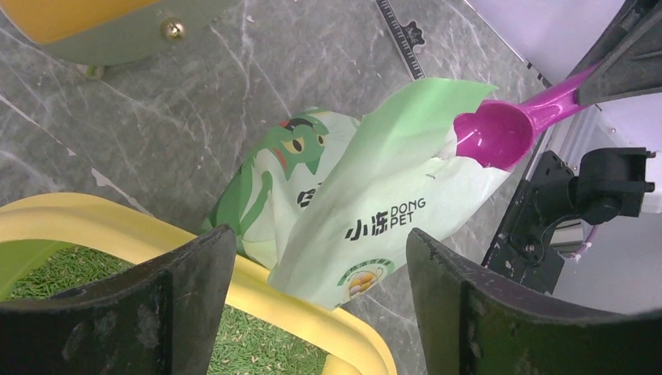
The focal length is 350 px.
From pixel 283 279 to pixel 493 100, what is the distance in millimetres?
198

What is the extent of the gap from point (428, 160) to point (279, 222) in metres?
0.099

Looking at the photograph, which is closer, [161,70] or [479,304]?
[479,304]

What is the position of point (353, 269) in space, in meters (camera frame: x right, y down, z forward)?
(0.014, 0.050, 0.213)

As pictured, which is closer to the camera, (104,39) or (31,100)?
(104,39)

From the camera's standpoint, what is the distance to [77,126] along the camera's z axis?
34.7 cm

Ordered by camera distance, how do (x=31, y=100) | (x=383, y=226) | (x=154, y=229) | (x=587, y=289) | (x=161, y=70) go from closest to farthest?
1. (x=383, y=226)
2. (x=154, y=229)
3. (x=31, y=100)
4. (x=161, y=70)
5. (x=587, y=289)

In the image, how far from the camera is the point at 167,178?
36.6 cm

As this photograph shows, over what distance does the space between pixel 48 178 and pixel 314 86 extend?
304 millimetres

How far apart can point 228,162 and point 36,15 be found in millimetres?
196

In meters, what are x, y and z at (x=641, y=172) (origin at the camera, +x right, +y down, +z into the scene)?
(0.375, -0.019, 0.414)

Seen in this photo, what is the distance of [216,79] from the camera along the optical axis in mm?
413

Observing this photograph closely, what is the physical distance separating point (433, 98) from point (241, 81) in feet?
1.022

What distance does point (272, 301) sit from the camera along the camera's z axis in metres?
0.245

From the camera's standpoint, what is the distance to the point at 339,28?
19.64 inches

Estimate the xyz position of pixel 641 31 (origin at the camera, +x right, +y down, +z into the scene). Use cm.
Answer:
(18.9, -9.5, 21.0)

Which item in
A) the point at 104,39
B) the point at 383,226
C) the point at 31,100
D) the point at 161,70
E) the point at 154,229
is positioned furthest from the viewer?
the point at 161,70

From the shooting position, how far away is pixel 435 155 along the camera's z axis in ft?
0.706

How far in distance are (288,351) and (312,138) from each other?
21.4 cm

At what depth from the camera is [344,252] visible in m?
0.198

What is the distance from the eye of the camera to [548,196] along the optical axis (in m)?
0.513

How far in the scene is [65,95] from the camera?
351mm
